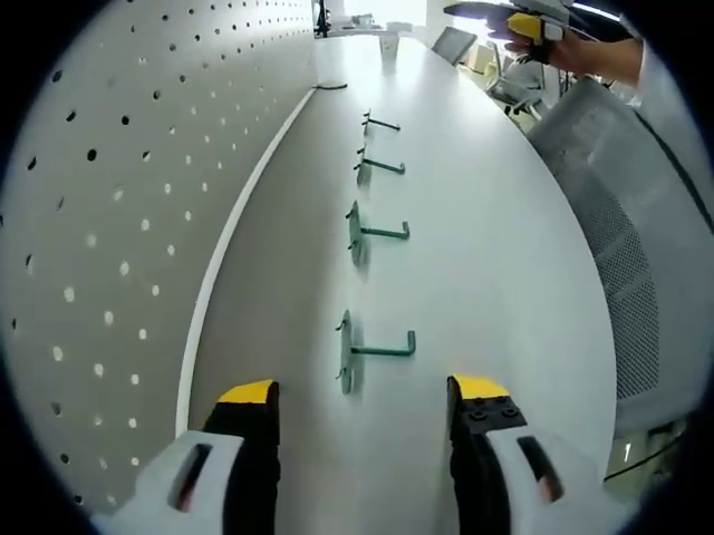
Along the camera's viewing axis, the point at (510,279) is 14.8 cm out.
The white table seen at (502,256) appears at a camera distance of 15.7 cm.
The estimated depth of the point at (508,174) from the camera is 20.6 cm.
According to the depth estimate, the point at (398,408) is 11.3 cm from the camera.
